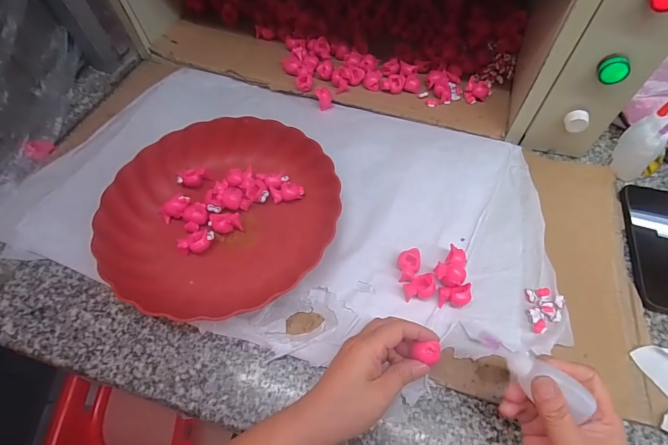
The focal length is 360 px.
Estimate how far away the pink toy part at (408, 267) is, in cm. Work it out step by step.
Opposite edges: (409, 249), (409, 281)
Actual size: about 3.5 cm
Size in the image = 281 - 249 = 32 px
Depth = focal length * actual size / size in the image = 360 * 3.5 / 32 = 39.4 cm
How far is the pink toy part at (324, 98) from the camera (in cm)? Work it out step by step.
Opposite edges: (321, 86), (328, 109)
Actual size: about 3.4 cm
Size in the image = sqrt((328 - 321)^2 + (109 - 86)^2) = 24 px
Depth = focal length * actual size / size in the image = 360 * 3.4 / 24 = 51.0 cm
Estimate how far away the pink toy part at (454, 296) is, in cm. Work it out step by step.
Opposite edges: (438, 299), (471, 294)
Actual size: about 3.4 cm
Size in the image = sqrt((471 - 438)^2 + (299 - 294)^2) = 33 px
Depth = focal length * actual size / size in the image = 360 * 3.4 / 33 = 37.1 cm
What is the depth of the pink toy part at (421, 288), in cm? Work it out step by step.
Opposite edges: (402, 286), (436, 286)
Actual size: about 3.5 cm
Size in the image = 436 - 402 = 34 px
Depth = focal length * actual size / size in the image = 360 * 3.5 / 34 = 37.1 cm
